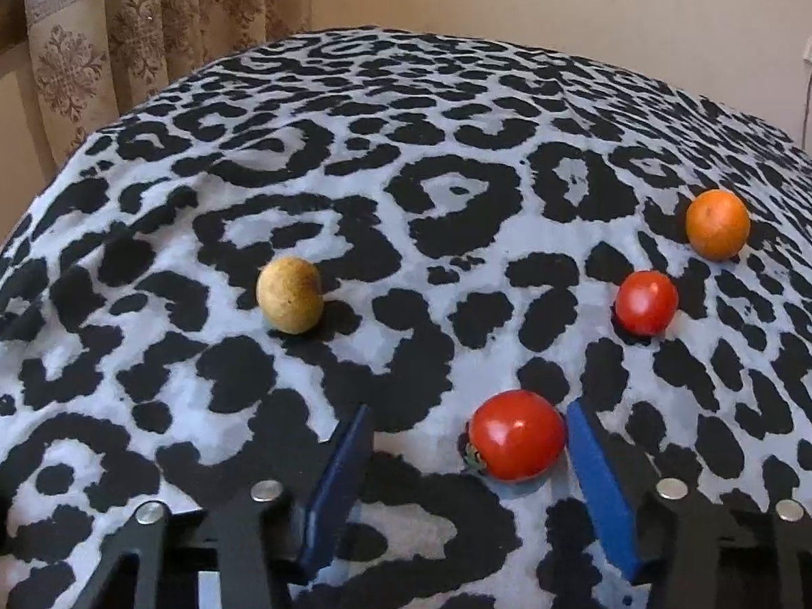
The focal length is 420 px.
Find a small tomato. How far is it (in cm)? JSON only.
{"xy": [644, 301], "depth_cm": 16.1}
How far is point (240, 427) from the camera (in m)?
0.120
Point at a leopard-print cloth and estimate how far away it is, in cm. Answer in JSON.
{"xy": [446, 587], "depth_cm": 9.8}
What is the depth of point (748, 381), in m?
0.162
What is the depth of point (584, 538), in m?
0.113
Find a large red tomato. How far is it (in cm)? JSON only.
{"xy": [518, 435], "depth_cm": 11.3}
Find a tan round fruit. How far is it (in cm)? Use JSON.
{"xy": [289, 294], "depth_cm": 13.5}
